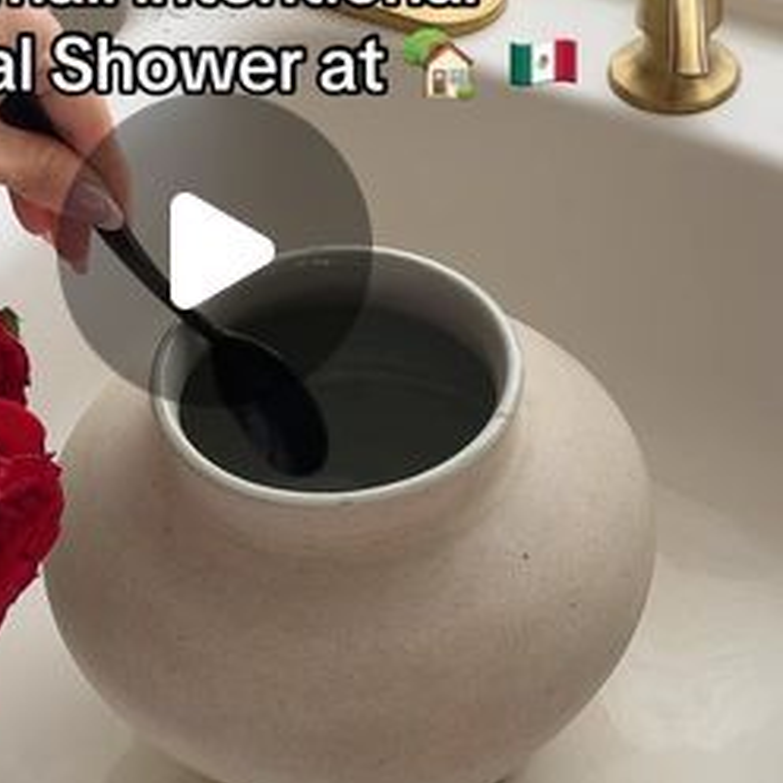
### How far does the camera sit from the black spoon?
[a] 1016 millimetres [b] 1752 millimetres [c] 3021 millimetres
a

